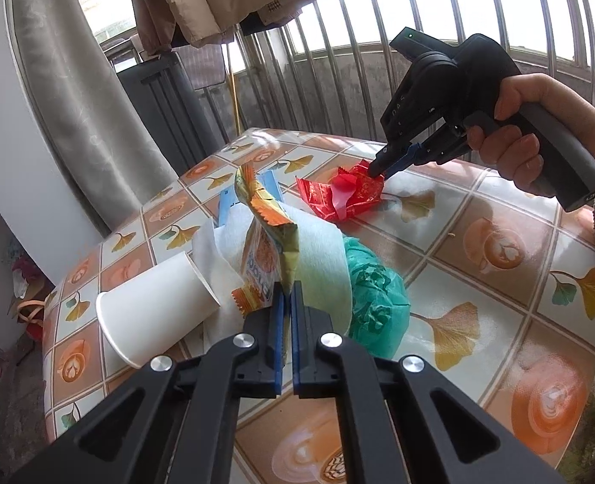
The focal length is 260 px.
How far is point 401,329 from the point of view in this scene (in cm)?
12.1

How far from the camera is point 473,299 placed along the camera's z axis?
0.511 ft

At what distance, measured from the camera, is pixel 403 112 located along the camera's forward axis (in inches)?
6.87

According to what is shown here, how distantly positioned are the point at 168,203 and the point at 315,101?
3.650 ft

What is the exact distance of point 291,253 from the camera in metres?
0.106

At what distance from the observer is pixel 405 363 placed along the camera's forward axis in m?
0.069

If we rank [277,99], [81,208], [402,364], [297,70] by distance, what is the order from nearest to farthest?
[402,364] → [81,208] → [297,70] → [277,99]

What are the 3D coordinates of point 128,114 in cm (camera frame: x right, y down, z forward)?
(-52.8, -39.2, 62.6)

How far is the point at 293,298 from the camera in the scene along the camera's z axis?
105 millimetres

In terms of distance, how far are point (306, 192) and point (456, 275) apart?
0.160 meters

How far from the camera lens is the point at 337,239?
150 millimetres

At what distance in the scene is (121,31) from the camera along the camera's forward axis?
34.63 inches

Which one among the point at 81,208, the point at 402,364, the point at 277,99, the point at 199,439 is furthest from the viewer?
the point at 277,99

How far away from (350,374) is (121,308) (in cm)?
17.3

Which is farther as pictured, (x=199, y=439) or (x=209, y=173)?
(x=209, y=173)

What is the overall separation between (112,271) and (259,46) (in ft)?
4.962

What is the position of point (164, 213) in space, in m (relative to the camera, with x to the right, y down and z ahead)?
(-0.218, -0.045, 0.393)

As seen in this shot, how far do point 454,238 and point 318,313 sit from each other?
0.165 meters

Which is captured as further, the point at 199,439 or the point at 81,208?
the point at 81,208

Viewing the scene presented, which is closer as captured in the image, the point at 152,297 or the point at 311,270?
the point at 311,270

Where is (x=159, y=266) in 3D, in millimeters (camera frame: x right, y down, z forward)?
(-106, 21, 184)

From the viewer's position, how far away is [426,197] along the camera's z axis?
9.58 inches

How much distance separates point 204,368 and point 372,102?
1.186m
